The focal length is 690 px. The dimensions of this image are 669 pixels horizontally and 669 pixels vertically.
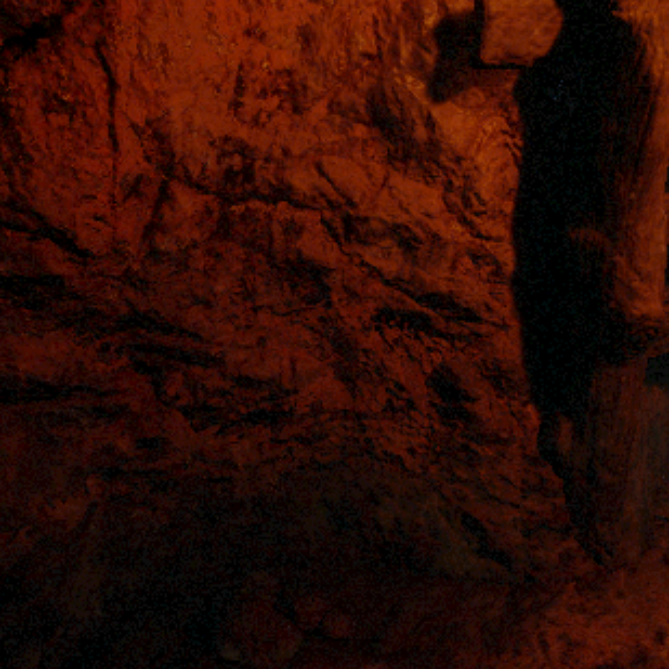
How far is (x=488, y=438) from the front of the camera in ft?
9.95

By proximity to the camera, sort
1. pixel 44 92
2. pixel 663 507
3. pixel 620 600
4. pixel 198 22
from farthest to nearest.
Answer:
pixel 663 507, pixel 620 600, pixel 198 22, pixel 44 92

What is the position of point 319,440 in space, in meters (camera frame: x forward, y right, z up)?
(3.12, -0.08, -0.46)

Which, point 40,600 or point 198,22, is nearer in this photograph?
point 198,22

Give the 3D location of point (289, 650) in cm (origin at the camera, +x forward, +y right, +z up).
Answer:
(271, -19, -117)

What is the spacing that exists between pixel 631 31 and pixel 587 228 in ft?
2.25

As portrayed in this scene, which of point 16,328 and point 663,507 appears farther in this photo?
point 663,507

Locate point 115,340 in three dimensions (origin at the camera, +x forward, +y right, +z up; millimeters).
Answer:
(2521, -823, -19)

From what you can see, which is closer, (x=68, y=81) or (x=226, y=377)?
(x=68, y=81)

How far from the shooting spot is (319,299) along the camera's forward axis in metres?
2.87

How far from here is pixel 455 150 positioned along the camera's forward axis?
265 centimetres

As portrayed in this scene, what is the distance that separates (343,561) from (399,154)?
184 cm

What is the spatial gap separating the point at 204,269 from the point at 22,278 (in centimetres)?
68

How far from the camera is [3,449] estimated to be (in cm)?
240

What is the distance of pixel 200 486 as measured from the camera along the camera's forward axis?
2944mm

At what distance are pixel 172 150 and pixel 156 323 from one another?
2.27ft

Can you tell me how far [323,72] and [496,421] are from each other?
62.2 inches

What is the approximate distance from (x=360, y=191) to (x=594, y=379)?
3.79 feet

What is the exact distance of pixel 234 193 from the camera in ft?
8.19

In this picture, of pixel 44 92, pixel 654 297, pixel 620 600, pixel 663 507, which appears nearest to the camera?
pixel 44 92

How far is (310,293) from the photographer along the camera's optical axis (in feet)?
9.29

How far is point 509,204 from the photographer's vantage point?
2795 millimetres

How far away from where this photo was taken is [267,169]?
253 centimetres
